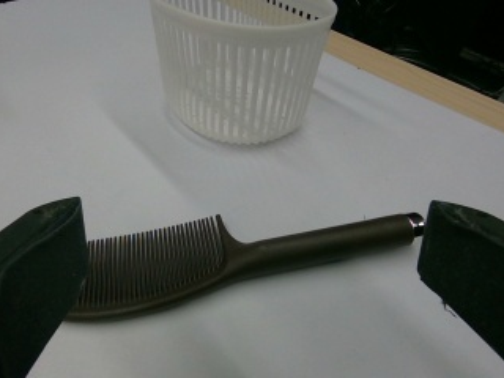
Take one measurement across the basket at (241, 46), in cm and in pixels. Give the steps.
Real size ≈ 11.3 cm
Edges: (161, 71), (315, 71)
Size in pixels = 315 − 161 = 154 px
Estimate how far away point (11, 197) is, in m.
0.229
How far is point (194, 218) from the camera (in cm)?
21.8
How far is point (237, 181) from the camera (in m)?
0.240
